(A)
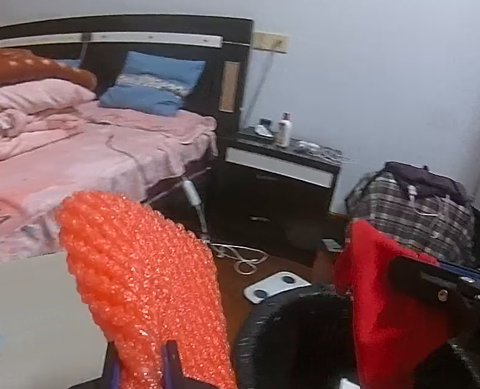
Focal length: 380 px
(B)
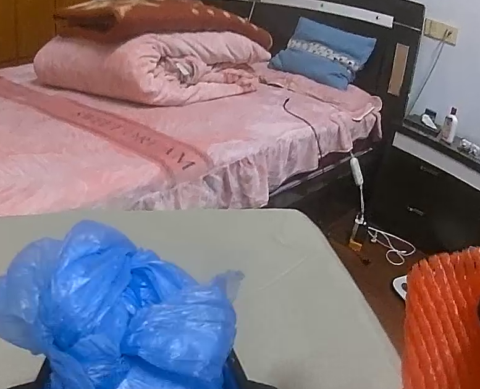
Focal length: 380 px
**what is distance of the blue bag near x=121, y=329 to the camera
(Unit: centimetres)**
Roughly 9.1 centimetres from the viewpoint.

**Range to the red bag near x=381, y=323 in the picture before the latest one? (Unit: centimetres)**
18.0 centimetres or so.

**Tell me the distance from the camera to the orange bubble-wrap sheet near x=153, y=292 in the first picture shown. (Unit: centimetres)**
It's 14.1 centimetres away.

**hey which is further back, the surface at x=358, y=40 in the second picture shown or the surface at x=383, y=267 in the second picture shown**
That would be the surface at x=358, y=40 in the second picture shown.

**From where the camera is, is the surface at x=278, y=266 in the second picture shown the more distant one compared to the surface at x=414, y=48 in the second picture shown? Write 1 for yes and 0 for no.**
0

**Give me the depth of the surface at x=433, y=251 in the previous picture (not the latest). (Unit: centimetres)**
156.6 centimetres, roughly.

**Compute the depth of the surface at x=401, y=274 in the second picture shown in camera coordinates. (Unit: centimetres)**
Roughly 135.8 centimetres.

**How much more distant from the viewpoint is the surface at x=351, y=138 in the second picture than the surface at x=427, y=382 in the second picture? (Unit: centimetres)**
Estimated 134.7 centimetres.

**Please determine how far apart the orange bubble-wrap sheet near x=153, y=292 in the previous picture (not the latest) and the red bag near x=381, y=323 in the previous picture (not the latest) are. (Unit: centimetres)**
12.0 centimetres or so.

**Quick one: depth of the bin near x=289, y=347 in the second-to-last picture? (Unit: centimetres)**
Roughly 45.0 centimetres from the viewpoint.

